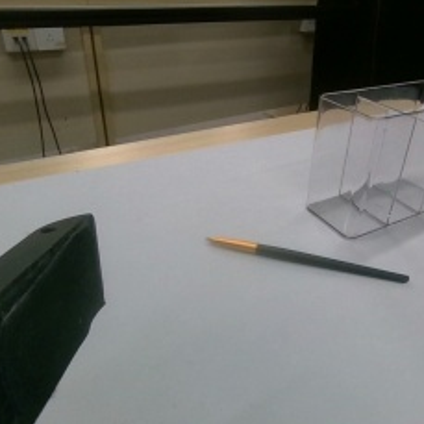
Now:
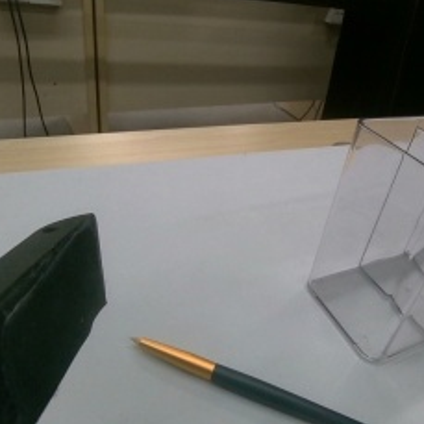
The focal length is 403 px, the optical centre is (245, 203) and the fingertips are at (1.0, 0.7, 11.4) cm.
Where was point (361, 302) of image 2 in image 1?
[343, 212]
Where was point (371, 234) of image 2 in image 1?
[342, 176]
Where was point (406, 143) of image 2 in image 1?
[353, 106]
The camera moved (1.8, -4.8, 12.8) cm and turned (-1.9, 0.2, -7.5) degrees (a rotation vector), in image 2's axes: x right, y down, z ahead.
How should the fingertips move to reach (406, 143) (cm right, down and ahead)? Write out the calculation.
Match in image 1: (353, 106)
Lens distortion: small
Without the rotation = (353, 106) rotated by (1.9, -0.2, 7.5) degrees = (365, 107)
Parallax in x = 365 − 406 = -41 px
Pixels from centre = 365 − 245 = 120 px
Depth = (focal length × move right − pixels from centre × move ahead) ÷ parallax = (403 × 1.8 − 120 × 12.8) ÷ (-41) = (725.4 − 1536) ÷ (-41) = -810.6 ÷ (-41) = 19.8 cm
Right of the camera = (x − centre x) × depth ÷ focal length = (406 − 245) × 19.8 ÷ 403 = 7.9 cm
Down from the camera = (y − centre y) × depth ÷ focal length = (143 − 203) × 19.8 ÷ 403 = -2.9 cm
From the fingertips = (right, down, depth) − fingertips = (7.9, -2.9, 19.8) − (1.0, 0.7, 11.4) = (6.9, -3.6, 8.4) cm
Between the fingers? no
